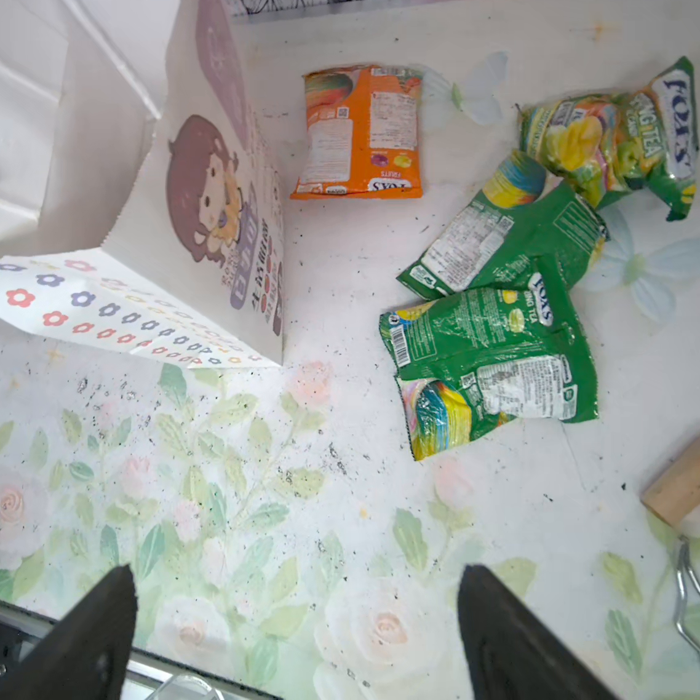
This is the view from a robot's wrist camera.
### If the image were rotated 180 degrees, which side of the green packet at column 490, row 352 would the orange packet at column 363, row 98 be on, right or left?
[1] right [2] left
1

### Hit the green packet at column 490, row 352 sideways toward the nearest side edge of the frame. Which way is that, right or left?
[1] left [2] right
2

